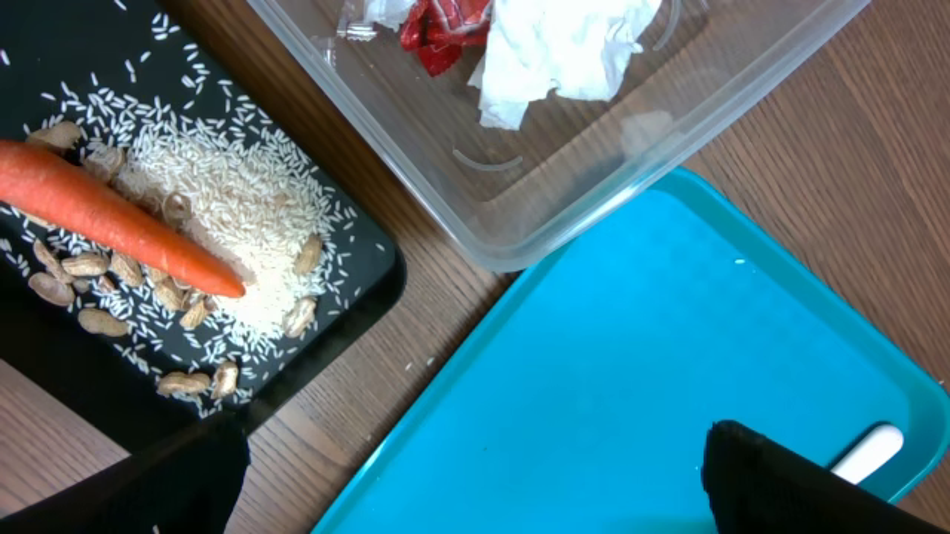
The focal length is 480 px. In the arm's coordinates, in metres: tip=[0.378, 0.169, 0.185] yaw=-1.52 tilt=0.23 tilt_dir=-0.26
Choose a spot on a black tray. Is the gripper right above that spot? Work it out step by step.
Black tray: pixel (67, 39)
Going straight down, the gripper lands at: (452, 247)
Error right in the picture ≈ -0.191 m
Error up in the picture ≈ 0.107 m
Picture right, in the arm's axes = (cos(yaw), sin(yaw)) = (cos(-1.52), sin(-1.52)) = (0.051, -0.999)
Picture up, in the arm's axes = (-sin(yaw), cos(yaw)) = (0.999, 0.051)
Move = error right * picture right + error up * picture up = -0.191 * (0.051, -0.999) + 0.107 * (0.999, 0.051) = (0.097, 0.196) m
New position = tip + move = (0.378, 0.169) + (0.097, 0.196) = (0.475, 0.365) m
Distance to move = sqrt(0.097^2 + 0.196^2) = 0.219 m
Lined up (within 0.02 m)? 0.219 >= 0.02, so no
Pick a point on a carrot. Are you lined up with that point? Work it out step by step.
Carrot: pixel (48, 186)
Going straight down, the gripper lands at: (452, 247)
Error right in the picture ≈ -0.192 m
Error up in the picture ≈ 0.038 m
Picture right, in the arm's axes = (cos(yaw), sin(yaw)) = (cos(-1.52), sin(-1.52)) = (0.051, -0.999)
Picture up, in the arm's axes = (-sin(yaw), cos(yaw)) = (0.999, 0.051)
Move = error right * picture right + error up * picture up = -0.192 * (0.051, -0.999) + 0.038 * (0.999, 0.051) = (0.028, 0.194) m
New position = tip + move = (0.378, 0.169) + (0.028, 0.194) = (0.406, 0.363) m
Distance to move = sqrt(0.028^2 + 0.194^2) = 0.196 m
Lined up (within 0.02 m)? 0.196 >= 0.02, so no
